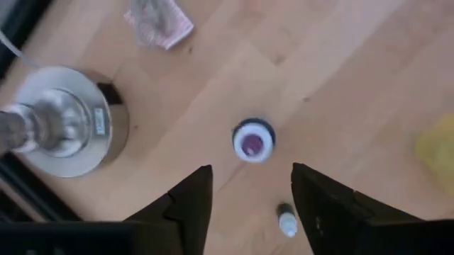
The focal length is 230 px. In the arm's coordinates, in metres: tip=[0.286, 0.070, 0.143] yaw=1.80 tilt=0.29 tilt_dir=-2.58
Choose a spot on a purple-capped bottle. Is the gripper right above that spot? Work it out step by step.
Purple-capped bottle: at (253, 140)
Going straight down, the gripper lands at: (251, 137)
Gap right in the image ≈ 0.002 m
Gap up in the image ≈ -0.003 m
Image right, in the arm's axes = (cos(yaw), sin(yaw)) = (cos(1.80), sin(1.80)) = (-0.227, 0.974)
Image up, in the arm's axes = (-sin(yaw), cos(yaw)) = (-0.974, -0.227)
Move = gap right · image right + gap up · image up = 0.002 · (-0.227, 0.974) + (-0.003) · (-0.974, -0.227) = (0.002, 0.003) m
New position = tip + move = (0.286, 0.070) + (0.002, 0.003) = (0.288, 0.073) m
Length of the move = √(0.002² + 0.003²) = 0.004 m
Lined up (within 0.02 m)? 0.004 < 0.02, so yes
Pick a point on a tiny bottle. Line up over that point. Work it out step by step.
Tiny bottle: at (286, 221)
Going straight down, the gripper lands at: (251, 137)
Gap right in the image ≈ 0.038 m
Gap up in the image ≈ -0.087 m
Image right, in the arm's axes = (cos(yaw), sin(yaw)) = (cos(1.80), sin(1.80)) = (-0.227, 0.974)
Image up, in the arm's axes = (-sin(yaw), cos(yaw)) = (-0.974, -0.227)
Move = gap right · image right + gap up · image up = 0.038 · (-0.227, 0.974) + (-0.087) · (-0.974, -0.227) = (0.076, 0.057) m
New position = tip + move = (0.286, 0.070) + (0.076, 0.057) = (0.362, 0.127) m
Length of the move = √(0.076² + 0.057²) = 0.095 m
Lined up already (within 0.02 m)? 0.095 ≥ 0.02, so no
